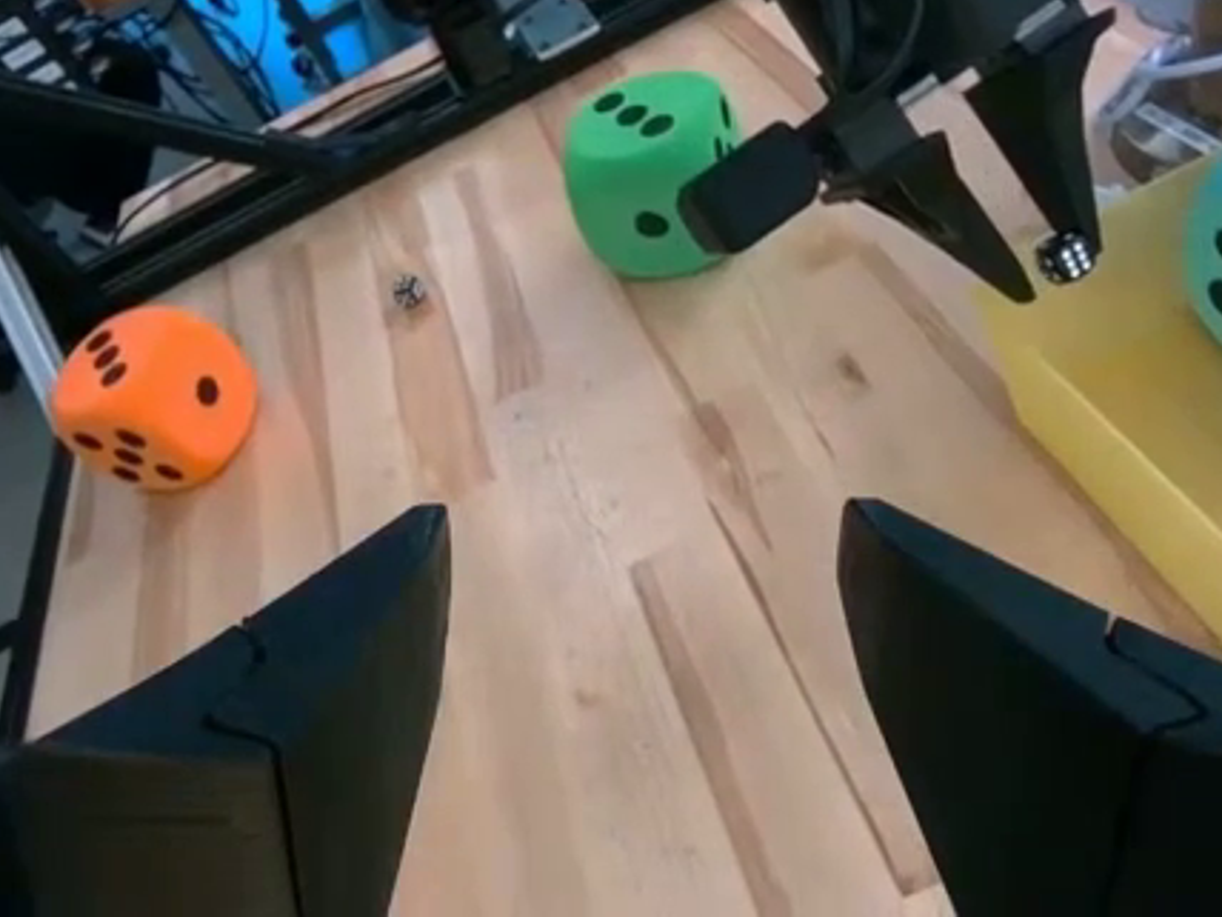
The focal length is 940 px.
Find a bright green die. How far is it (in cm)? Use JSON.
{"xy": [655, 129], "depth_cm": 45.6}
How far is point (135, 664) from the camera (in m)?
0.470
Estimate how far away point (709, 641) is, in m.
0.364
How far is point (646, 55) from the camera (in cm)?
66.2
